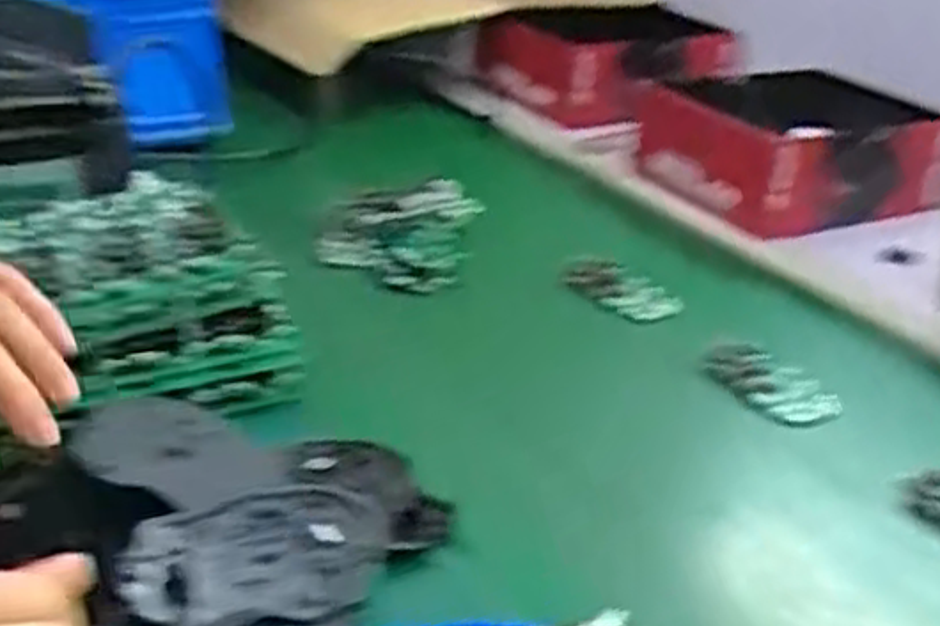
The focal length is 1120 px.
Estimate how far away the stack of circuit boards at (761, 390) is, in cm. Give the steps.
Edge pixels: (705, 353), (832, 420)
True size ≈ 9.4 cm
Size in the image = √((832 − 705)² + (420 − 353)²) = 144 px
Depth = focal length × true size ÷ size in the image = 1120 × 9.4 ÷ 144 = 73.1 cm
